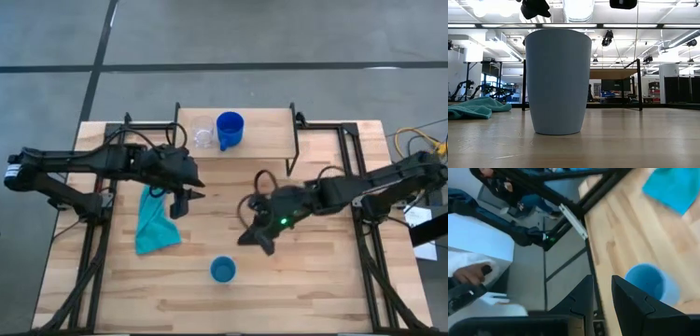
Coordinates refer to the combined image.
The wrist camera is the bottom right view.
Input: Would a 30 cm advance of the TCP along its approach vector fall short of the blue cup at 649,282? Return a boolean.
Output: false
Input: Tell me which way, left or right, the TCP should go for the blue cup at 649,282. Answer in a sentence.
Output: Relative to my fingers, the blue cup at 649,282 is on my right.
